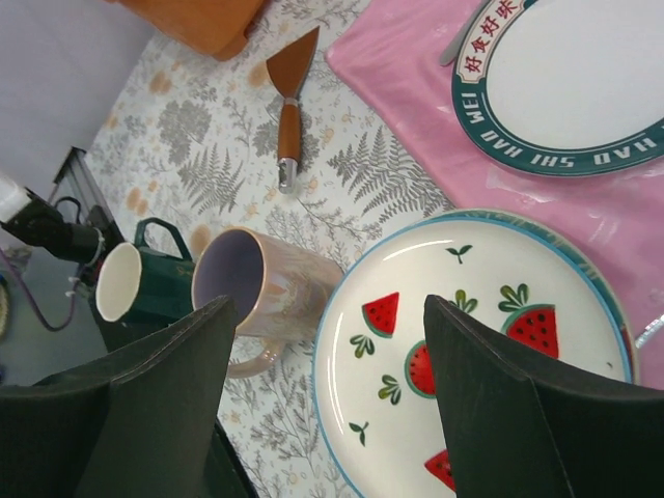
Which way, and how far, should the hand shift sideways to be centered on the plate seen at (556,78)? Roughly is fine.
Roughly 7 in right for the plate seen at (556,78).

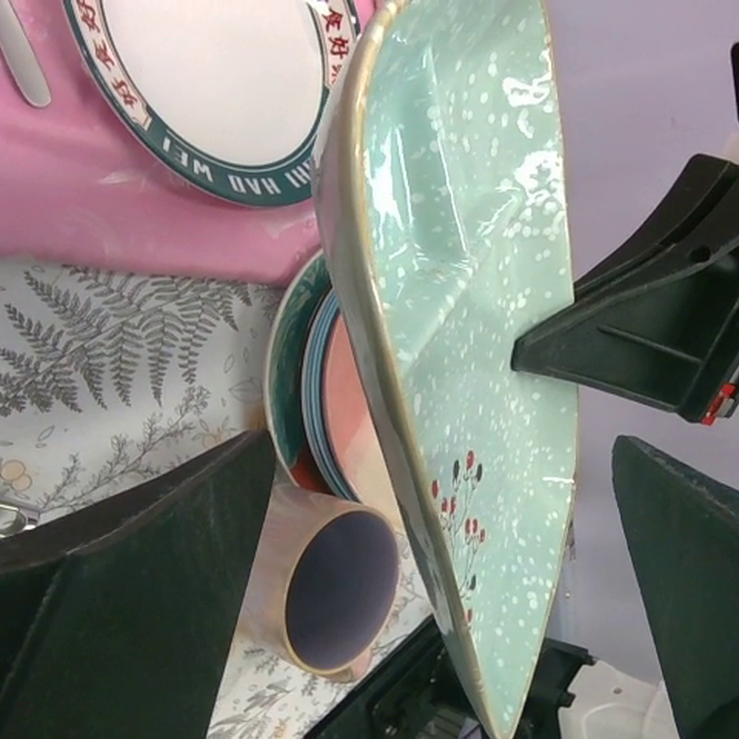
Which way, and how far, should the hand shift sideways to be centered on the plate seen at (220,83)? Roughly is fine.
Roughly 5 in left for the plate seen at (220,83).

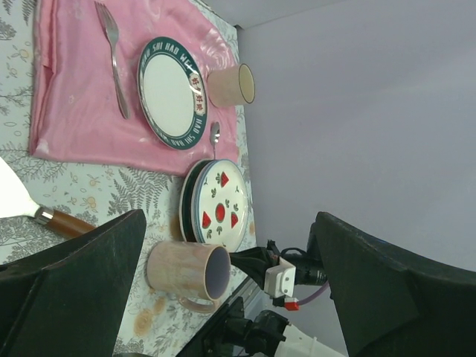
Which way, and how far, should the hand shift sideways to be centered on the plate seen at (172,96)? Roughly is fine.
Roughly 4 in left for the plate seen at (172,96).

